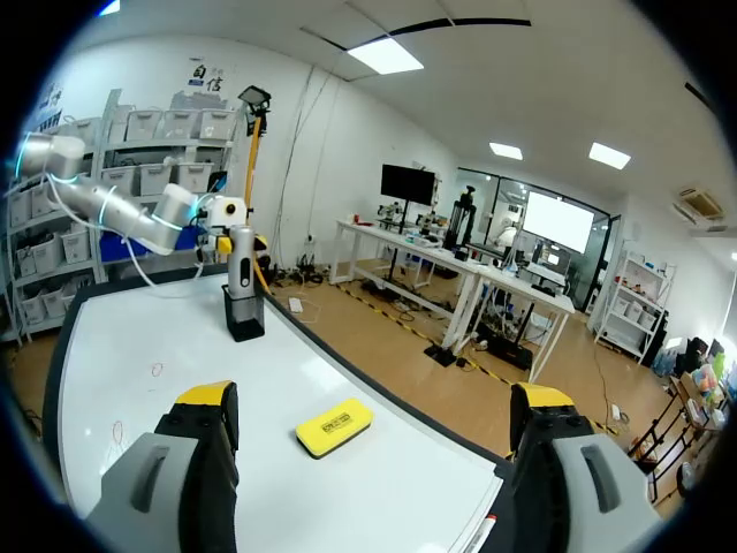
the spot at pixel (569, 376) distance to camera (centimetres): 174.6
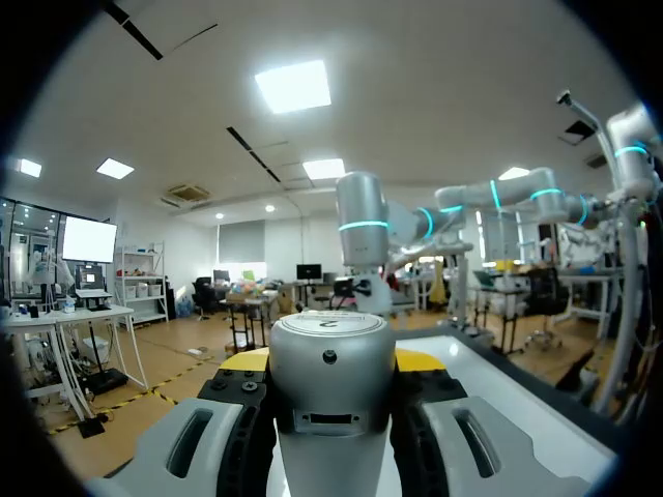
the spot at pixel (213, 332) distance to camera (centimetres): 319.8
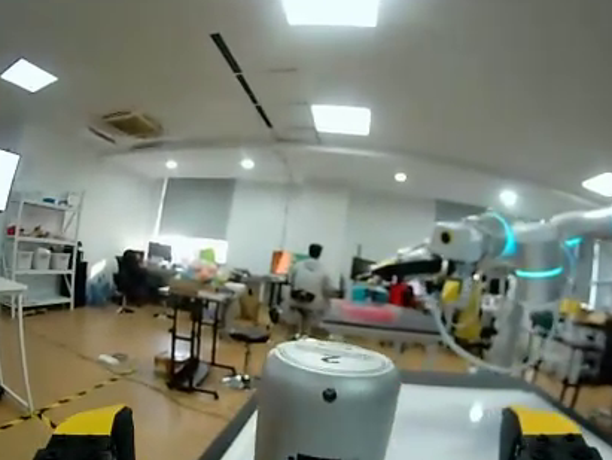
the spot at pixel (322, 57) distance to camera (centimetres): 228.2
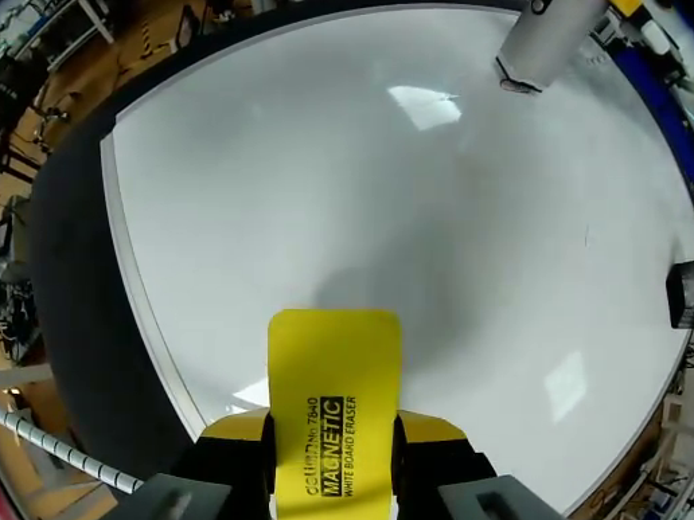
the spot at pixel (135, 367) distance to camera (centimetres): 15.0
